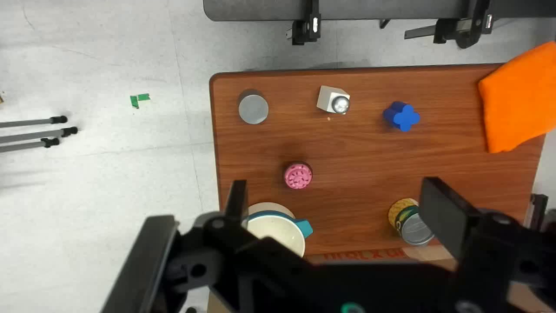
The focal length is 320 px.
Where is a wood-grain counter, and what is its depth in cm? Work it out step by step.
Position in the image: (369, 149)
Edges: (216, 168), (540, 157)
Apparent span = √((540 - 216)² + (168 - 157)²) = 324 px
Actual span ≈ 60.9 cm
Depth = focal length · actual span / apparent span = 320 · 60.9 / 324 = 60.1 cm
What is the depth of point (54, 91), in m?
1.155
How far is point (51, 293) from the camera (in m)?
1.458
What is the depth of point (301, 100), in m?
0.524
